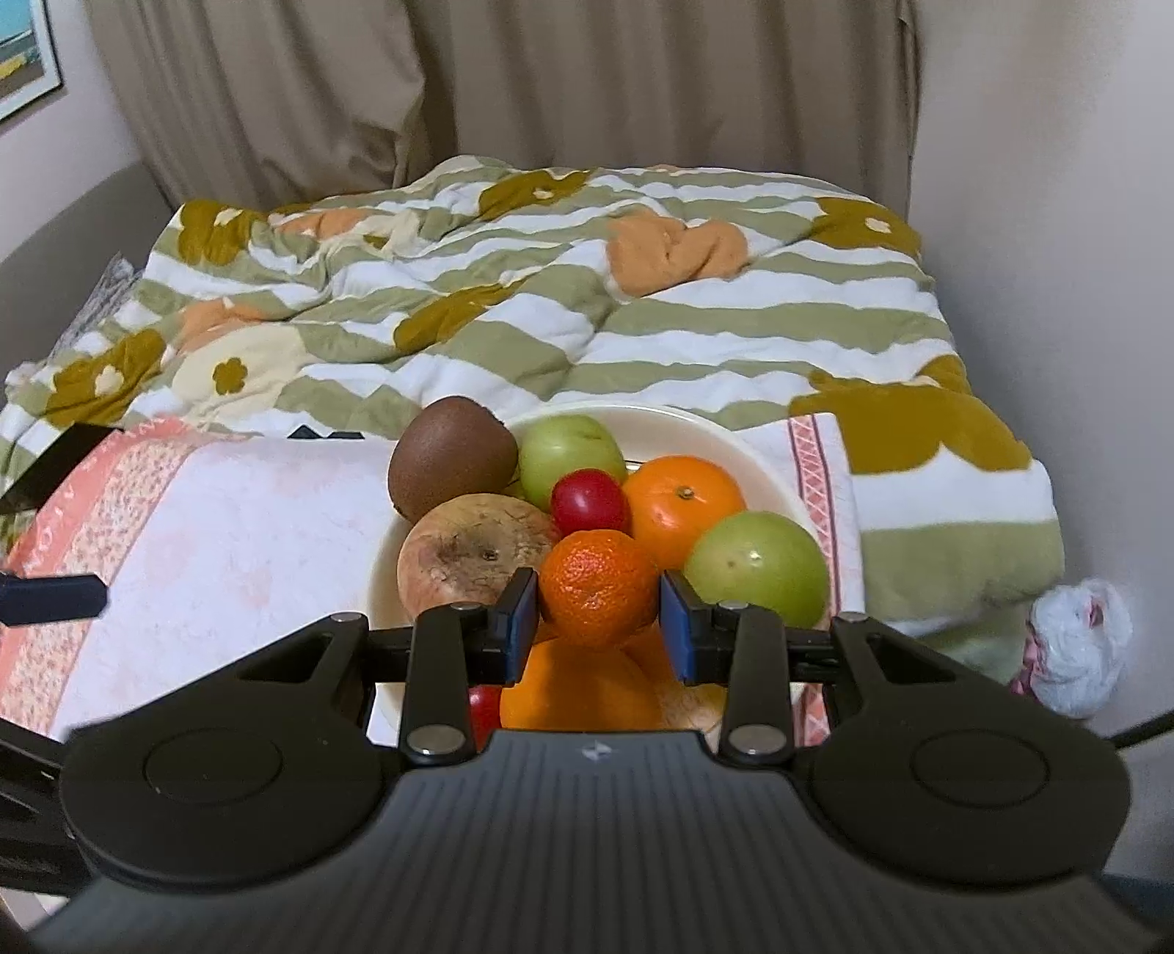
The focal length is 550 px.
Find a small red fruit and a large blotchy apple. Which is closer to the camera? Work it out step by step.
Small red fruit: at (588, 503), depth ≈ 21.5 cm
Large blotchy apple: at (478, 558), depth ≈ 19.5 cm
Compare the depths: 19.5 < 21.5
Answer: large blotchy apple
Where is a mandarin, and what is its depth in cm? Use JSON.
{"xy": [599, 588], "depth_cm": 13.0}
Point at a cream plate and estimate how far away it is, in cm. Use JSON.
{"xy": [661, 419], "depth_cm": 27.9}
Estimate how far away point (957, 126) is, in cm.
69.5
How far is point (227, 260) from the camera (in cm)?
90.5
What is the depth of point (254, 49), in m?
0.898
